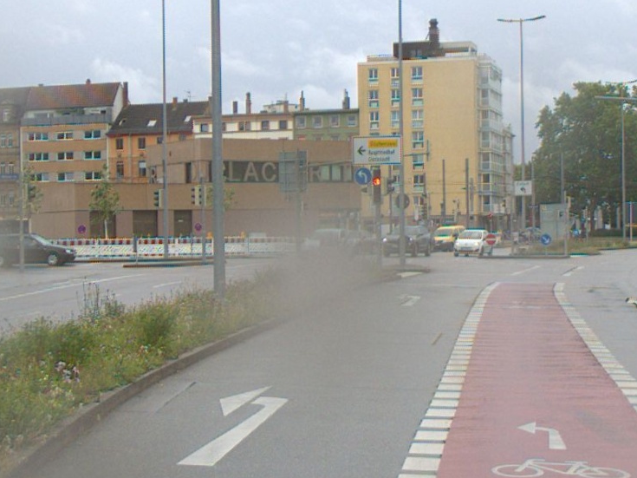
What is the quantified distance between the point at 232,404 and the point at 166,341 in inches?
145

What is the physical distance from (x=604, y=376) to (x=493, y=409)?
3073mm

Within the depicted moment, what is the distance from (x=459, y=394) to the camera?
13580 millimetres

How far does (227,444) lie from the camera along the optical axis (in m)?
10.2

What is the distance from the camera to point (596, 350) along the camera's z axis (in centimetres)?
1879

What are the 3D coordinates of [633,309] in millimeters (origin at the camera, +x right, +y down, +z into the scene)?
(6183, 1319, 27543)

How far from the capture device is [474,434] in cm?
1092

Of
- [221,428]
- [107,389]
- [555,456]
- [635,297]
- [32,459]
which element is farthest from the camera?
[635,297]

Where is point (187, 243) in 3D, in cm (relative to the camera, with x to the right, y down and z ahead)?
(-714, 24, 7648)

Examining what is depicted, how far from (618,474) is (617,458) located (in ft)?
2.49

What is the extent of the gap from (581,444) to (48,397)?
3.96m

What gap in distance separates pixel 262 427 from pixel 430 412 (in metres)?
1.78

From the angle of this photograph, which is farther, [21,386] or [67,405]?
[21,386]

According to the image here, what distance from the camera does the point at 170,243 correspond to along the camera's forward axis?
7598cm

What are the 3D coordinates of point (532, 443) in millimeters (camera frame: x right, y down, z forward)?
(1582, 1443, 10395)

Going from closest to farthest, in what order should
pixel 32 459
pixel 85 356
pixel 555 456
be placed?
pixel 32 459 < pixel 555 456 < pixel 85 356

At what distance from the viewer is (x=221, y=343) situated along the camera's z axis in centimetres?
1850

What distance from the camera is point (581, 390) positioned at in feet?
46.2

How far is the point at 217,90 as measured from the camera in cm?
2431

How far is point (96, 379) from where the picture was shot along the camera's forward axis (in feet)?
41.8

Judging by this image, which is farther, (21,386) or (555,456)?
(21,386)

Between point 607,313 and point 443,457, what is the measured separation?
1744 cm

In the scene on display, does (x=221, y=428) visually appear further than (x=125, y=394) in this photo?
No
